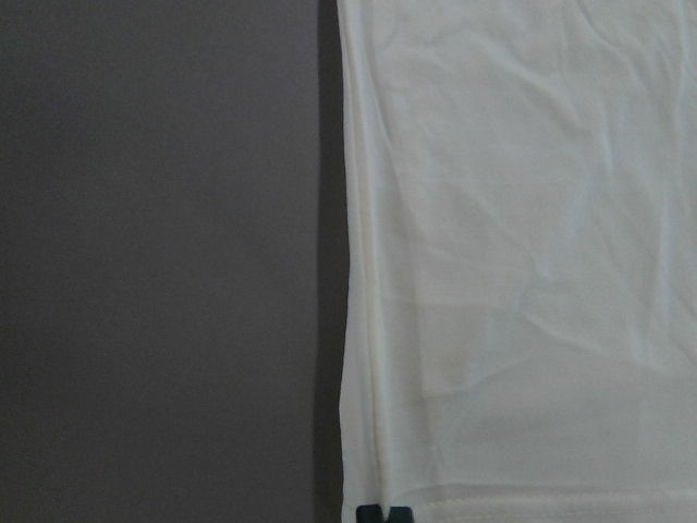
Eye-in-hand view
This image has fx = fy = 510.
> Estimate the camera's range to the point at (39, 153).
approximately 171 mm
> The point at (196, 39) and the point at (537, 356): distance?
approximately 177 mm
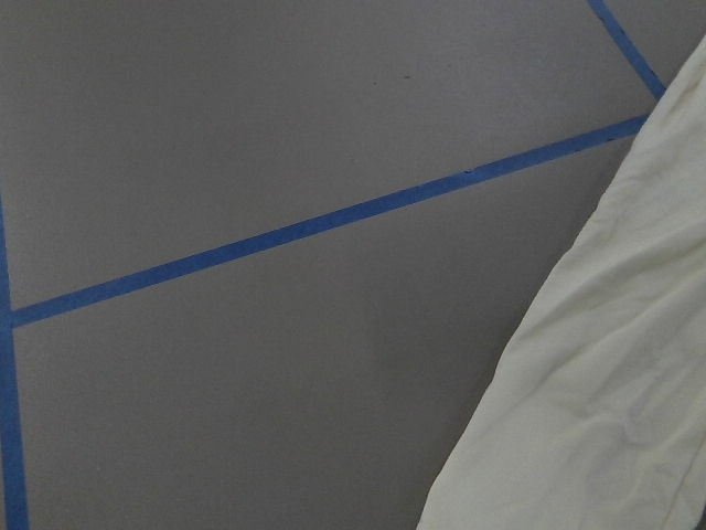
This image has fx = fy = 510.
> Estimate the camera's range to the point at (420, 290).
approximately 271 mm
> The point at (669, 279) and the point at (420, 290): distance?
approximately 127 mm
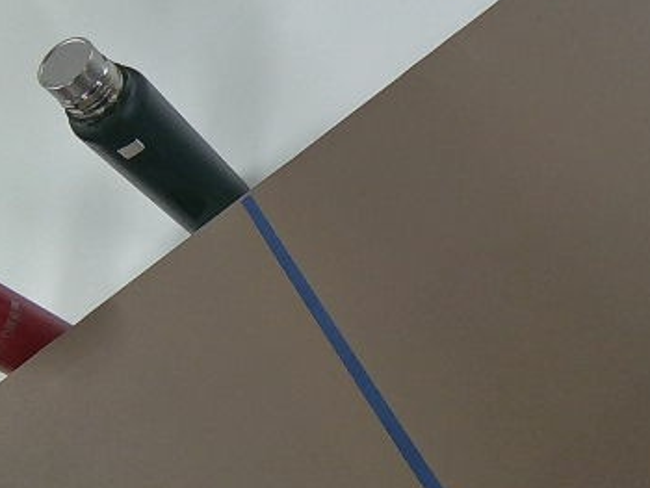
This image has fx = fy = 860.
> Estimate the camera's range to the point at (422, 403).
approximately 555 mm
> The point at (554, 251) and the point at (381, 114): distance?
approximately 193 mm
